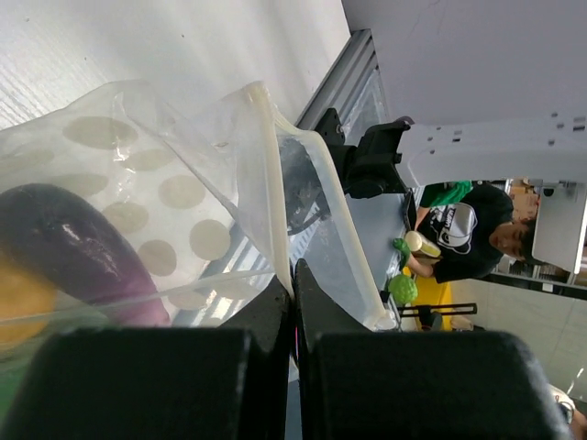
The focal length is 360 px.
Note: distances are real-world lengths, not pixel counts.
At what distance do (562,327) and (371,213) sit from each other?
446.3 cm

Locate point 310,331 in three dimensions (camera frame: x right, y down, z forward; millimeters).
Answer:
(3, 25, 76)

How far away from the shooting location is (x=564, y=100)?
609 millimetres

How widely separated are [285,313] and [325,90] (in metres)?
0.511

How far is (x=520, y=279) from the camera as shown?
404.1 centimetres

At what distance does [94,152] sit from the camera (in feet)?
0.910

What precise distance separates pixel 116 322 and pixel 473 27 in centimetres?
65.5

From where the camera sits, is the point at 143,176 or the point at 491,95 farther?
the point at 491,95

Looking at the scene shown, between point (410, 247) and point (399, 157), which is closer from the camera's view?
point (399, 157)

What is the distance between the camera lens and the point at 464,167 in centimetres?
38.9

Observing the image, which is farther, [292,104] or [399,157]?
[292,104]

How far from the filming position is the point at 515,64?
59.7cm

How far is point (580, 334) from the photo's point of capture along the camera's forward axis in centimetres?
386.3

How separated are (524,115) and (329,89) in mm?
387

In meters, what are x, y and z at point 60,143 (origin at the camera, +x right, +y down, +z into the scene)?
(-0.169, -0.052, 0.257)

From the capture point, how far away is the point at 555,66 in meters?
0.575

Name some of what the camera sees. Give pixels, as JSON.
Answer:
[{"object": "zipper", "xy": [271, 174]}, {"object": "purple eggplant", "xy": [78, 247]}]

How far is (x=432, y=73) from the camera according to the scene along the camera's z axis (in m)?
0.671
